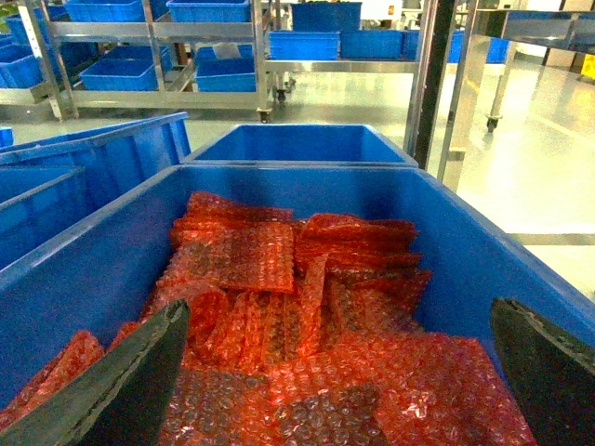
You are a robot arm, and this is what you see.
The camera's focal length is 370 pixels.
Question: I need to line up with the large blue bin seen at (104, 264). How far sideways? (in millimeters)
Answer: left by 184

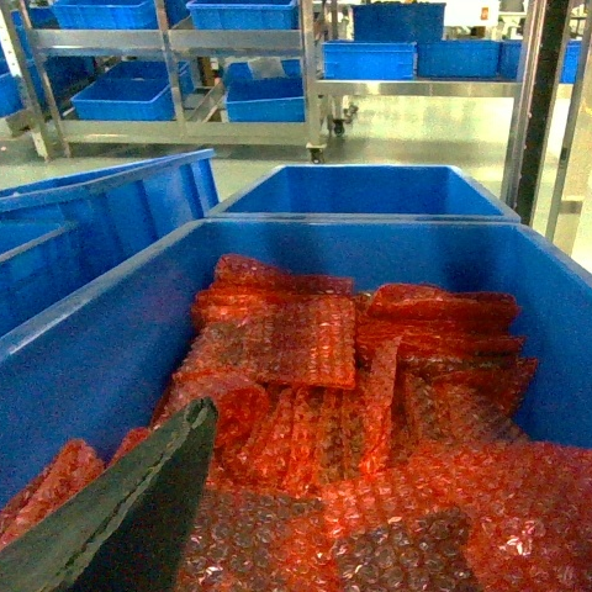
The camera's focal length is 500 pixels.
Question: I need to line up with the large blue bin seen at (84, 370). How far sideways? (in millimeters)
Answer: left by 184

